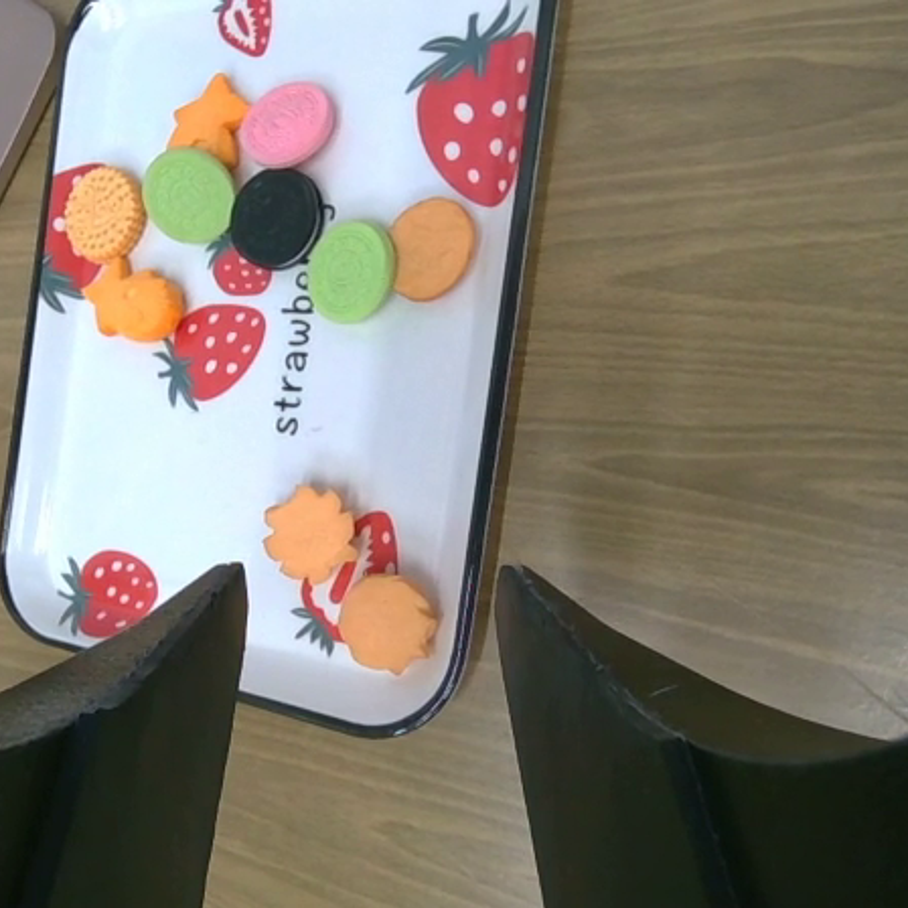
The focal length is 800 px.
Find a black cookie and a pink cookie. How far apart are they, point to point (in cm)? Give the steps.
Black cookie: at (276, 221), depth ≈ 35.7 cm
Pink cookie: at (286, 126), depth ≈ 35.5 cm
Offset in the image plane ≈ 4.3 cm
Depth offset = 35.7 - 35.5 = 0.2 cm
Straight-line distance = √(offset in the image plane² + depth offset²) = √(4.3² + 0.2²) = 4.3 cm
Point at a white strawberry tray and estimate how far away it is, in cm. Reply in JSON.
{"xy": [146, 477], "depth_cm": 39.7}
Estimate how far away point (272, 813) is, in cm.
36.4
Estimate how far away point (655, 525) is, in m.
0.297
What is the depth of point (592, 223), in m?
0.311
